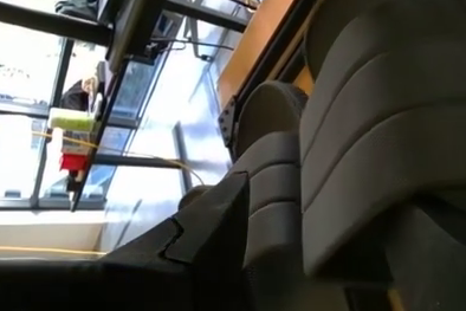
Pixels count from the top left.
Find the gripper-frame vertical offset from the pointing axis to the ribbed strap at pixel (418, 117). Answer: Up 2.5 centimetres.
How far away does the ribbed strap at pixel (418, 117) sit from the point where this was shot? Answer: 9.1 centimetres.
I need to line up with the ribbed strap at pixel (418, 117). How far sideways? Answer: Right 2.3 centimetres.
